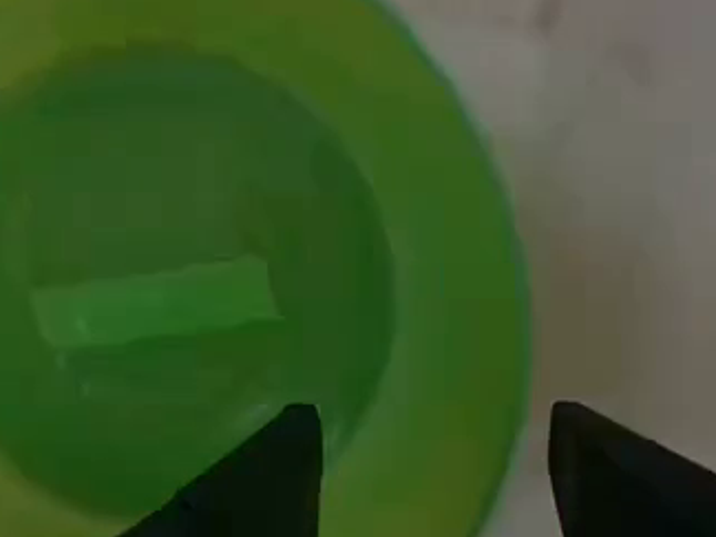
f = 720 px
Q: In the wrist-mounted camera's frame, is an up or a down shift needed to point at the green bowl near (87, 199)?
A: Up
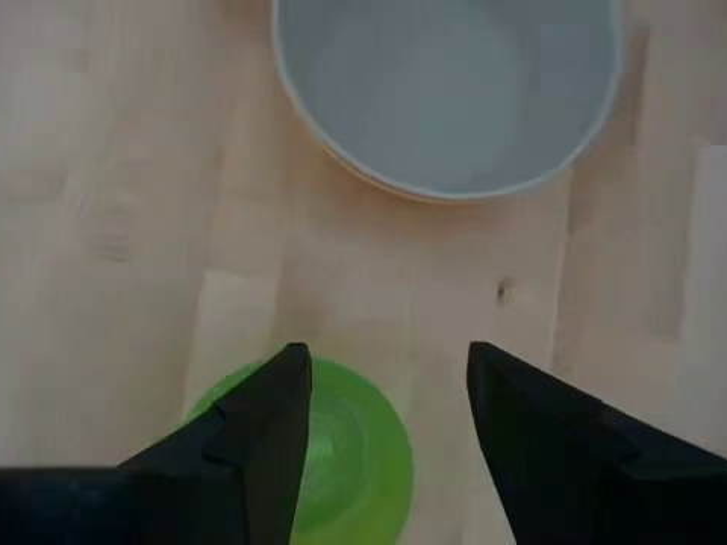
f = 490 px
Q: In the wrist-mounted camera's frame, is an up or a down shift needed to point at the grey-white bowl near (453, 91)?
A: Up
